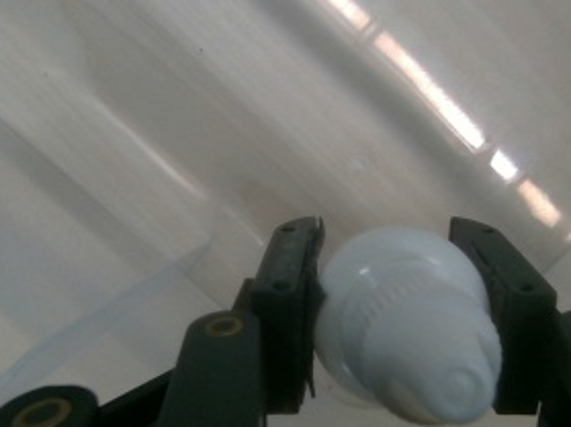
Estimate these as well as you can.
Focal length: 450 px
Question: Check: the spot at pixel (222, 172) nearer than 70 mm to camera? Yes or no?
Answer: no

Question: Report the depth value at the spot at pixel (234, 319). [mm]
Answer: It's roughly 74 mm from the lens.

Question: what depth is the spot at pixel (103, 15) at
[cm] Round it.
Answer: 15 cm or so.

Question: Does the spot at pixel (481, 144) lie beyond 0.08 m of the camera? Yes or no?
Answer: yes

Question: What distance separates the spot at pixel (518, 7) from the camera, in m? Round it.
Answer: 0.13 m, roughly.

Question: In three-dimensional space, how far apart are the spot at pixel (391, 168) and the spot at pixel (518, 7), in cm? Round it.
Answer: Approximately 6 cm.

